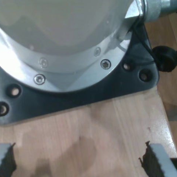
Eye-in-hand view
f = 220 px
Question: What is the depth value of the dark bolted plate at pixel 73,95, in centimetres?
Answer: 18.8 cm

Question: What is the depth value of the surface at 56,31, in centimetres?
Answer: 11.1 cm

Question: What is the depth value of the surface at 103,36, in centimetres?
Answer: 14.2 cm

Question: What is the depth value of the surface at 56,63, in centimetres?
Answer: 16.5 cm

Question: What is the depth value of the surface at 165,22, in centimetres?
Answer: 107.2 cm

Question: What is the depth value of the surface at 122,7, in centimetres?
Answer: 12.2 cm

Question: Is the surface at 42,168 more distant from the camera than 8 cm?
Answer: yep

